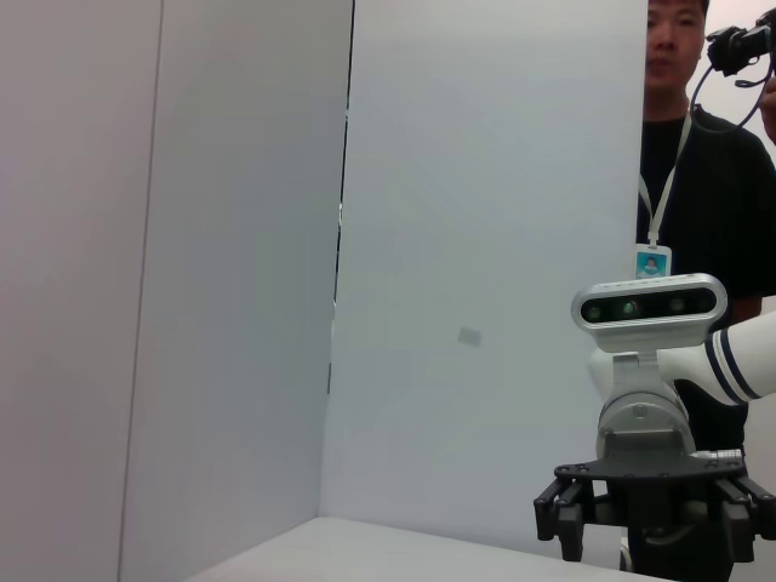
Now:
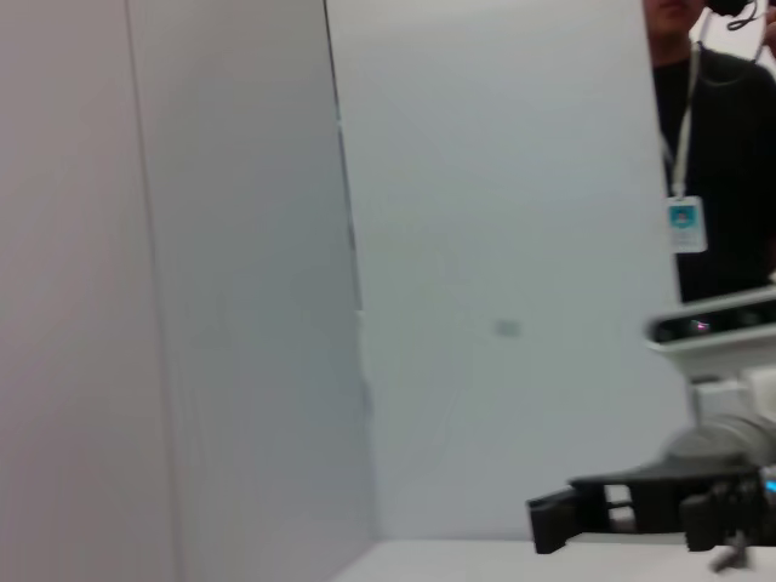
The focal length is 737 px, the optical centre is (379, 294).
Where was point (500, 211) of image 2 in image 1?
[482, 226]
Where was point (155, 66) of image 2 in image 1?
[182, 34]
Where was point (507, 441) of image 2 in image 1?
[452, 443]
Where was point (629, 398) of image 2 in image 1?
[572, 420]
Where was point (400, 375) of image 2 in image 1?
[364, 364]
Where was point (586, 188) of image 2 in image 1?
[565, 218]
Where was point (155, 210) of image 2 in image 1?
[158, 166]
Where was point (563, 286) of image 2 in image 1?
[528, 306]
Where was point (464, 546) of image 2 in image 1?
[395, 533]
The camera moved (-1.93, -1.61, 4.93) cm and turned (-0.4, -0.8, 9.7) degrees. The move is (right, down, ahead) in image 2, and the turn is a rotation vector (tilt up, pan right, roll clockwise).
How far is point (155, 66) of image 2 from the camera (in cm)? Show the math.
Match in image 1: (182, 34)
Lens distortion: small
Corrected for the turn = (182, 34) rotated by (0.4, 0.8, -9.7) degrees = (151, 65)
Parallax in x = 151 - 155 = -4 px, too small to triangulate
Estimated depth ≈ 67.1 cm
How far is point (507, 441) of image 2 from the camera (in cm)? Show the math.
Match in image 1: (452, 443)
Lens distortion: small
Corrected for the turn = (452, 443) rotated by (0.4, 0.8, -9.7) degrees = (486, 423)
Parallax in x = 486 - 507 = -21 px
Pixels from centre = 486 - 379 = 107 px
Depth = (focal length * move right - pixels from centre * move ahead) / parallax = (737 * (-1.93) - 107 * 4.93) / (-21) = (-1422.41 - 527.51) / (-21) = -1949.92 / (-21) = 92.9 cm
